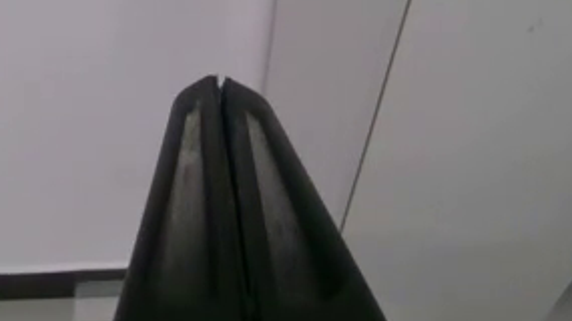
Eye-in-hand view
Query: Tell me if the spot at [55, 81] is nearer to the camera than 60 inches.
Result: Yes
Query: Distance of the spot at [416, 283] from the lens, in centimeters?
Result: Approximately 58.7 centimeters
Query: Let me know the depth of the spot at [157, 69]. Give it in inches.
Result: Approximately 27.3 inches
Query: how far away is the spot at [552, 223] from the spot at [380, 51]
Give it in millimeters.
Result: Approximately 255 millimeters
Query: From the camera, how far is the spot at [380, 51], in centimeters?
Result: Approximately 38.8 centimeters
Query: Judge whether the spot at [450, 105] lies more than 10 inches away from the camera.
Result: Yes
